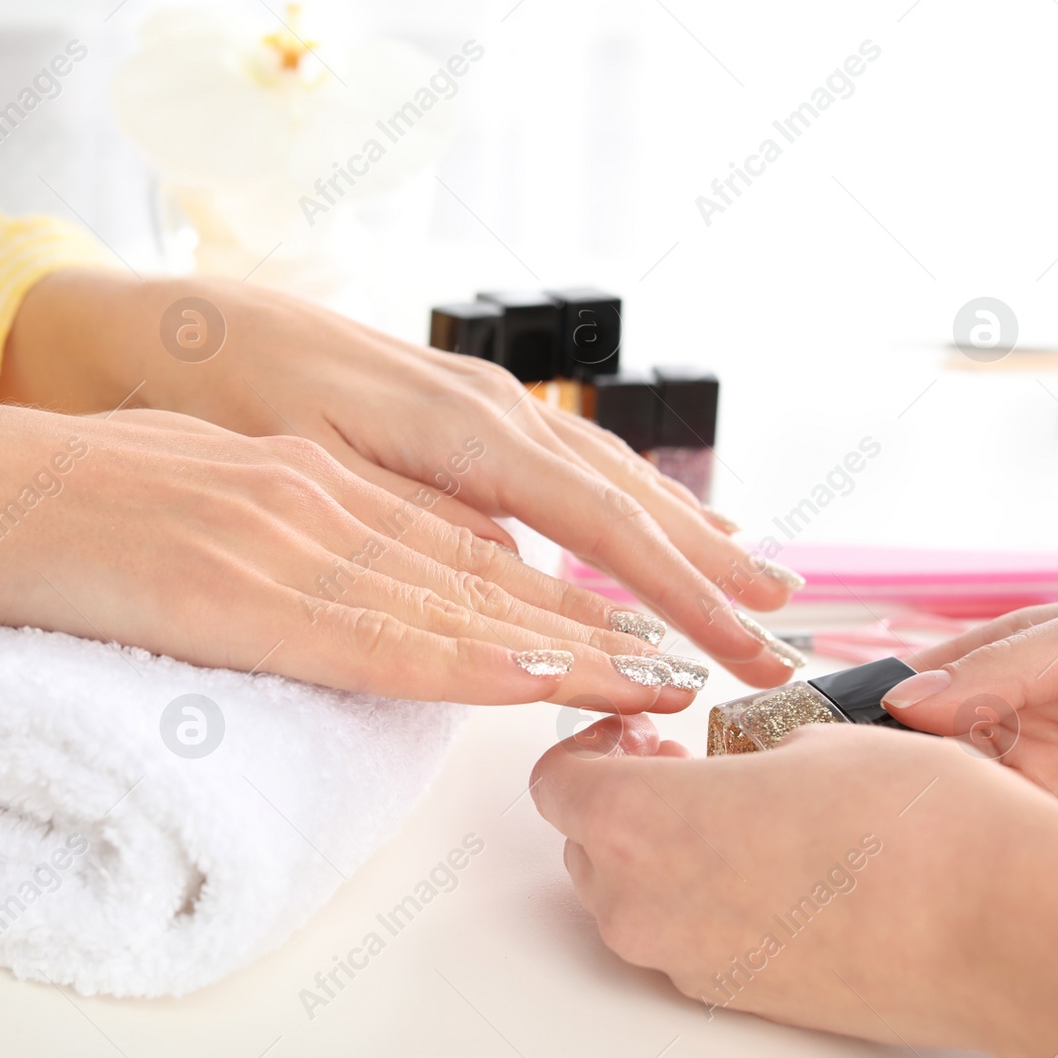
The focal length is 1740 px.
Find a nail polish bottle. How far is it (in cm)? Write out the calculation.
Location: (804, 708)
Opposite edges: (706, 737), (914, 673)
Size in pixels = √((914 - 706)² + (737 - 673)²) = 218 px
True size ≈ 4.2 cm
Depth = focal length · true size / size in pixels = 1740 · 4.2 / 218 = 33.5 cm
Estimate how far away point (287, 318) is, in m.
0.459
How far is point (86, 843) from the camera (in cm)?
30.9
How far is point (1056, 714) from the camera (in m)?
0.365
